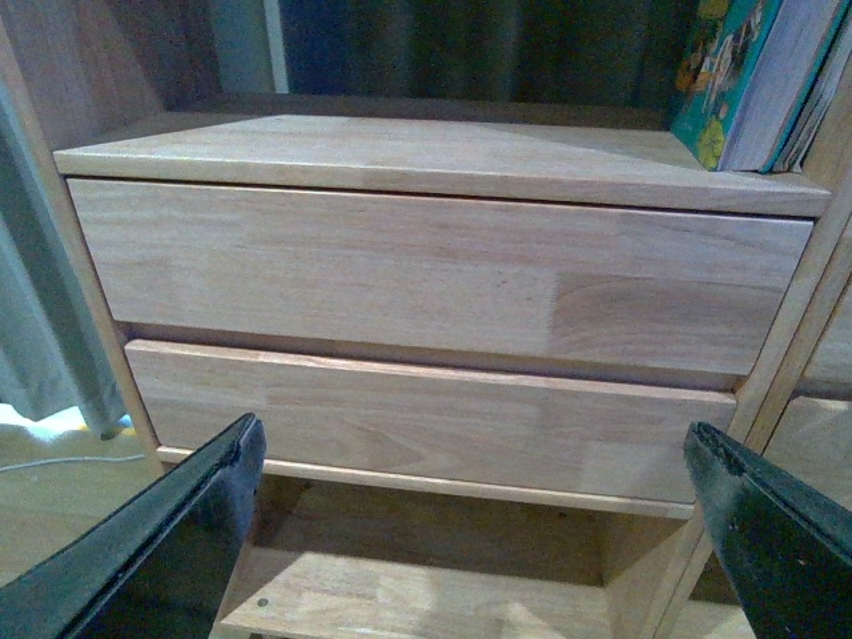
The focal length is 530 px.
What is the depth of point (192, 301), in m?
0.454
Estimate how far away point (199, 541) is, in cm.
7.8
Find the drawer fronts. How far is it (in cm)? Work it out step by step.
Position in the image: (439, 273)
Edge pixels: (94, 262), (778, 305)
Apparent size = √((778 - 94)² + (305 - 262)²) = 685 px
Real size ≈ 54.4 cm
Depth = focal length × real size / apparent size = 530 × 54.4 / 685 = 42.1 cm
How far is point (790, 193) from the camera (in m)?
0.345
